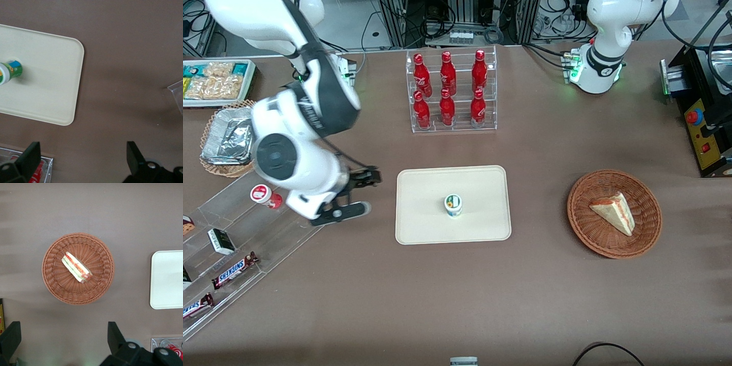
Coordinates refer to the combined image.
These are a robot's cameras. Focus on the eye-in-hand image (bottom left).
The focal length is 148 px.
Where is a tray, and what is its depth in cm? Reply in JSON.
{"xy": [166, 281], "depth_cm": 63.7}
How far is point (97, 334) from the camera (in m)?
0.67
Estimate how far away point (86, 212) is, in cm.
58.9
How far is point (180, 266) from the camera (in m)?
0.63
